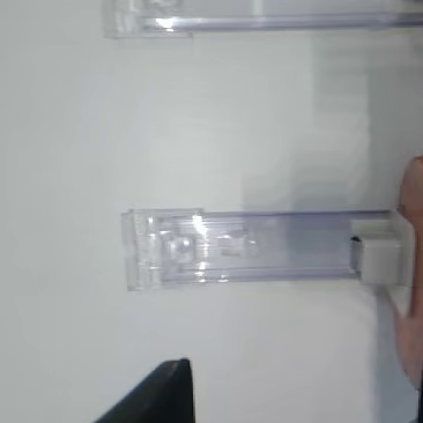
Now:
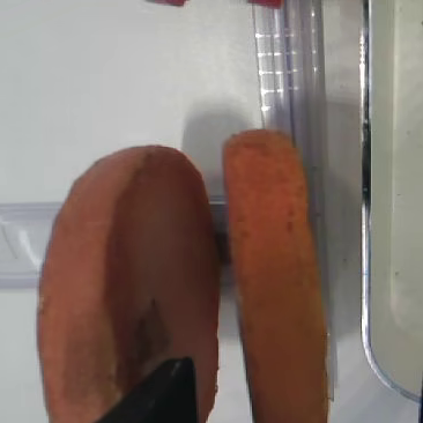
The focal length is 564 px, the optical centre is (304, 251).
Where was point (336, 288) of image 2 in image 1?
out of view
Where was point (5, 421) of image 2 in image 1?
[217, 401]
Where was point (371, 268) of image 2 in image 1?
out of view
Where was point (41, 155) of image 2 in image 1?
[296, 173]
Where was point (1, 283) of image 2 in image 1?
[242, 276]
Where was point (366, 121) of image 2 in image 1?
out of view
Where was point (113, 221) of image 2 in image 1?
out of view
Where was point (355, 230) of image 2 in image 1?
out of view
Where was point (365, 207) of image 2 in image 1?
out of view
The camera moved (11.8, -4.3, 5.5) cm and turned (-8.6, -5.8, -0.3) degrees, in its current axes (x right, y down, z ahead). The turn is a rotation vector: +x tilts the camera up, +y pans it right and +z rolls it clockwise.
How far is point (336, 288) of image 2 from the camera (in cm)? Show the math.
In image 1: out of view, so can't triangulate
Depth: about 21.6 cm
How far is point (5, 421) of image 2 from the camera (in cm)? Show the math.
In image 1: (217, 401)
Lens distortion: small
Without the rotation = (217, 401) rotated by (8.6, 5.8, 0.3) degrees = (276, 312)
Disparity in x = 276 - 5 = 271 px
Pixels from centre = 276 - 304 = -28 px
Depth = (focal length * move right - pixels from centre * move ahead) / disparity = (564 * 11.8 - (-28) * 5.5) / 271 = (6655.2 - (-154)) / 271 = 6809.2 / 271 = 25.1 cm
